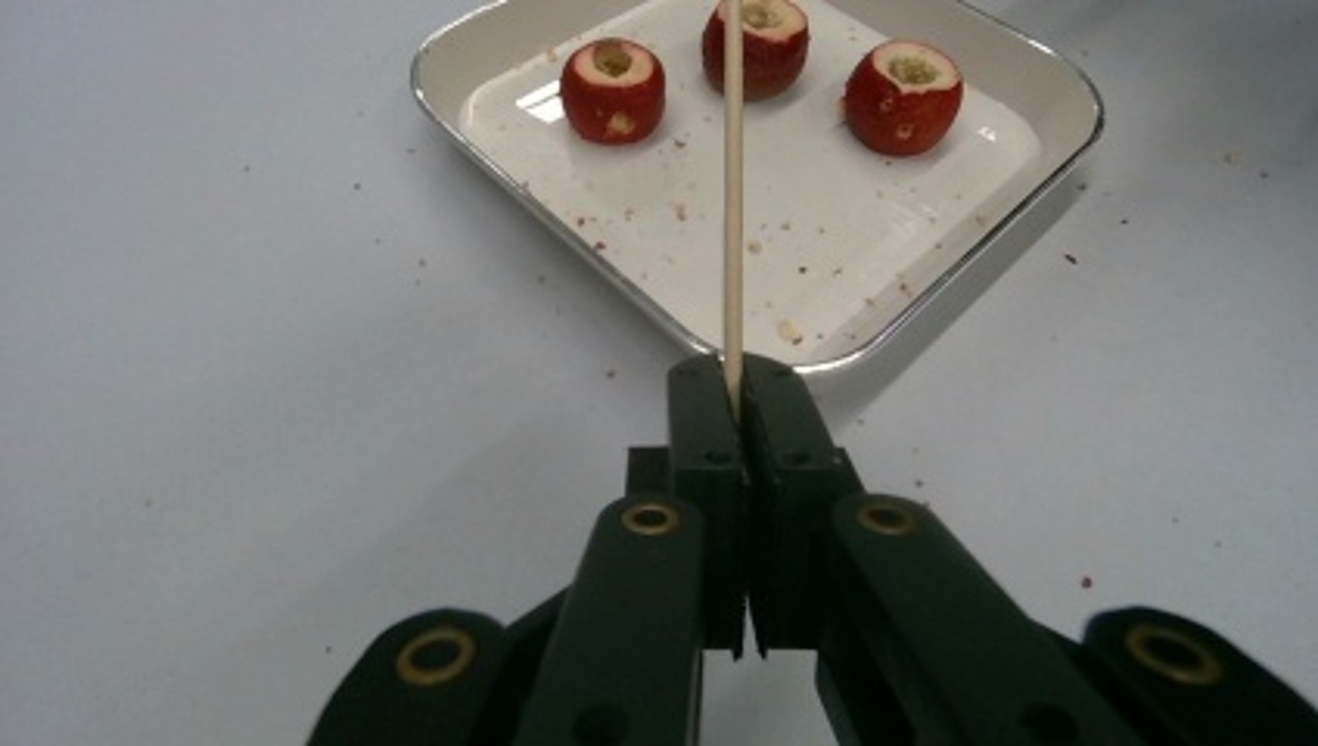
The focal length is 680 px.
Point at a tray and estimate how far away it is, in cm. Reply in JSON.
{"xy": [871, 225], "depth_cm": 17.8}
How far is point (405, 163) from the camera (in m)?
0.19
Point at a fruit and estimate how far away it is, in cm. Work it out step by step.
Position in the image: (903, 85)
Opposite edges: (861, 139), (944, 56)
Apparent size = √((944 - 861)² + (139 - 56)²) = 117 px
Actual size ≈ 3.1 cm
Distance from the camera = focal length × actual size / apparent size = 680 × 3.1 / 117 = 18.0 cm
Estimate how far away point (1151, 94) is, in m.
0.22
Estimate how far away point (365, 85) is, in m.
0.20
